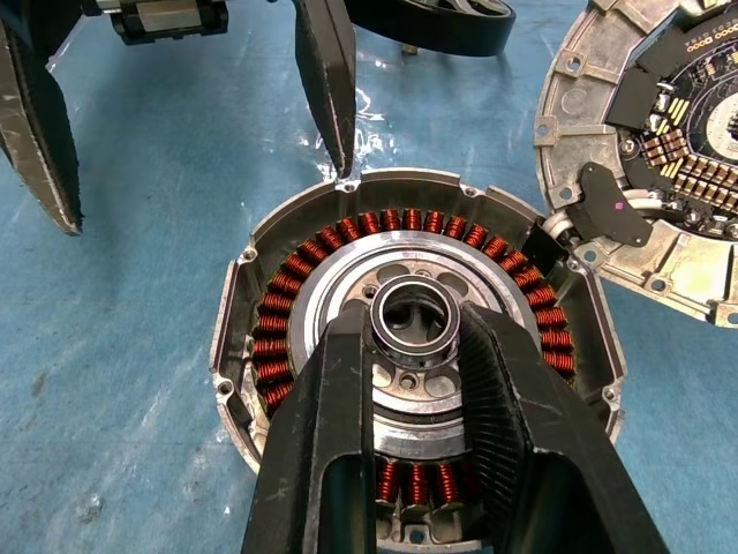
How far from the camera would you say the point at (725, 253) is? Tell me briefly.
About 0.108 metres from the camera.
How far from the camera would you say the point at (242, 274) is? Tell me briefly.
About 0.112 metres from the camera.
How far from the camera would you say the point at (98, 300) is? Tell me briefly.
About 0.137 metres from the camera.
How far from the camera would you say the point at (489, 479) is? Tell me briefly.
About 0.077 metres from the camera.
How far from the camera would you say the point at (172, 494) is? Tell me briefly.
About 0.111 metres from the camera.
How far from the camera would you say the point at (330, 362) is? Tell me briefly.
About 0.077 metres from the camera.
